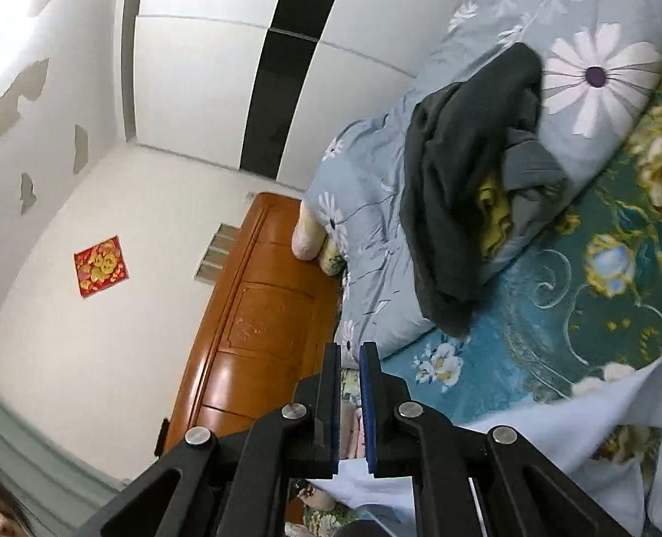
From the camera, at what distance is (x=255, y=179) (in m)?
1.909

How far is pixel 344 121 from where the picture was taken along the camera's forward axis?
1546 millimetres

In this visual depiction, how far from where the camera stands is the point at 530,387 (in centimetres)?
30.8

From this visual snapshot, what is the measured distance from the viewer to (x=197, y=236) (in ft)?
5.181

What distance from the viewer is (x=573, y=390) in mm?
239

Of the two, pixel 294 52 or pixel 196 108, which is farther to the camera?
pixel 196 108

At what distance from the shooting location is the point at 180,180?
1722mm

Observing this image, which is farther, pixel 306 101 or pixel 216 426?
pixel 306 101

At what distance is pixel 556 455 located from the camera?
0.567 ft

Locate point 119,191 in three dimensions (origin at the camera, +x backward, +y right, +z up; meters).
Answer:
(-1.543, -1.318, 0.479)

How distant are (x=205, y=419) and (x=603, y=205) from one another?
138.3 centimetres

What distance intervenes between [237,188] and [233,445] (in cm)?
192.7

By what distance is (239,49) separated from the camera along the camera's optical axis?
1.241 meters

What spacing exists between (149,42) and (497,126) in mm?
1864

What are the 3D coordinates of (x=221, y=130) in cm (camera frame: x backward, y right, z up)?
(-166.3, -67.6, 83.8)

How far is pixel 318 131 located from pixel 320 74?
35.5cm

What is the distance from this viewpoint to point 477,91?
1.186 ft

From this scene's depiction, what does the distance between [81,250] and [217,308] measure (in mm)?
911

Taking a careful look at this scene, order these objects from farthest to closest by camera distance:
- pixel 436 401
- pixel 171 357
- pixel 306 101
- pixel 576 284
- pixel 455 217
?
pixel 306 101 → pixel 171 357 → pixel 436 401 → pixel 455 217 → pixel 576 284

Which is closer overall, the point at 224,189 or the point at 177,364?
the point at 177,364

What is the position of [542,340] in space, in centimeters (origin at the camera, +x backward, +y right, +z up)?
(-31.8, 26.7, -9.2)

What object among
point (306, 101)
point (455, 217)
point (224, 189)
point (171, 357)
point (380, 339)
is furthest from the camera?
point (224, 189)

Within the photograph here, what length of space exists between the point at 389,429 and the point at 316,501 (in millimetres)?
805
